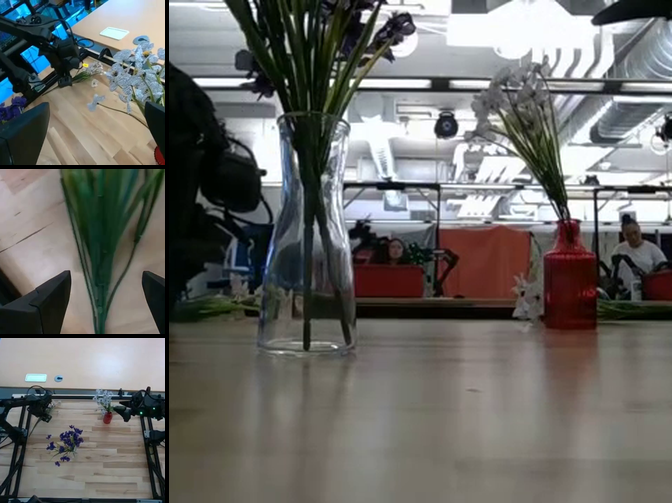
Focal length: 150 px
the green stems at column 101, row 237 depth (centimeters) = 10
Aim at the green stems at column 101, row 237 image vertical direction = up
